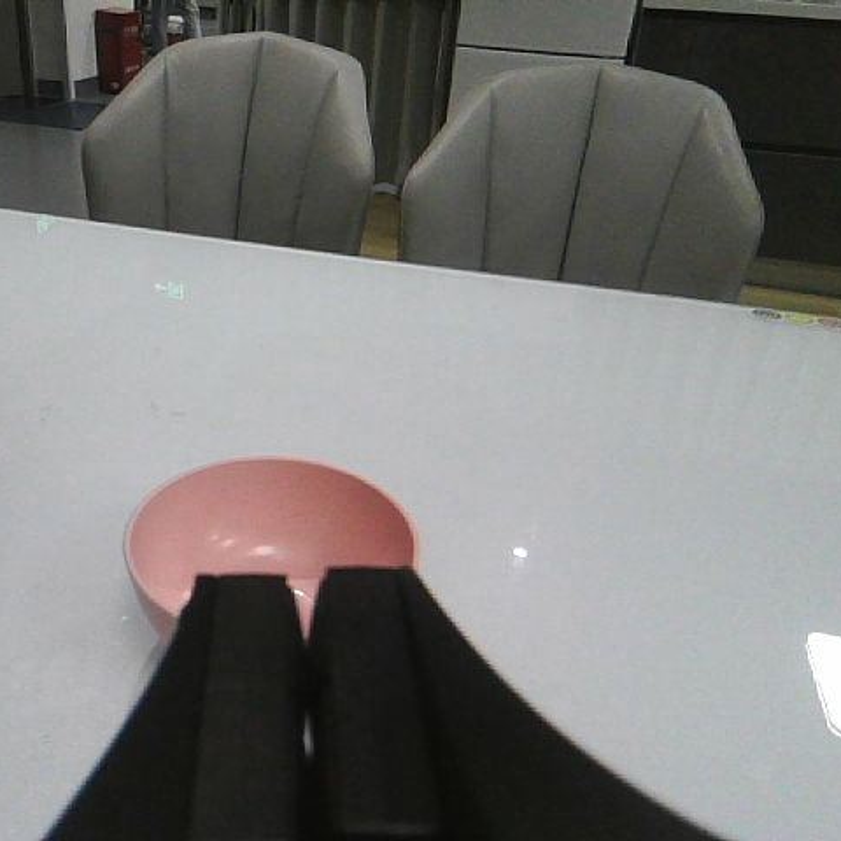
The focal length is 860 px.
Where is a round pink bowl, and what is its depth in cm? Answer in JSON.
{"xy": [293, 517], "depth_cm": 45.2}
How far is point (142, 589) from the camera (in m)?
0.352
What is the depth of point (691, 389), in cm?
66.5
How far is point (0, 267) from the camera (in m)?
0.869
